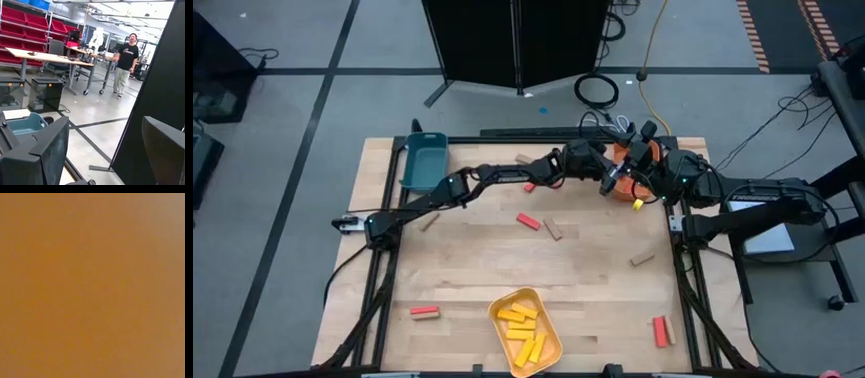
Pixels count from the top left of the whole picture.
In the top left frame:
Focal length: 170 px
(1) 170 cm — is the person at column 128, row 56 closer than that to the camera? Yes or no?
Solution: No
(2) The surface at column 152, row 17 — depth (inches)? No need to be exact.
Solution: 194 in
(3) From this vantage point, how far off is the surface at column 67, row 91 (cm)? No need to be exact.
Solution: 391 cm
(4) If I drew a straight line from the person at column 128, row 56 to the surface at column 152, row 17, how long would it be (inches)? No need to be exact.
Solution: 83 in
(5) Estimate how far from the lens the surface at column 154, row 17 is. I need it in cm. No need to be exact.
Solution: 497 cm
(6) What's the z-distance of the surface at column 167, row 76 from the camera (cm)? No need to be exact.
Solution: 135 cm
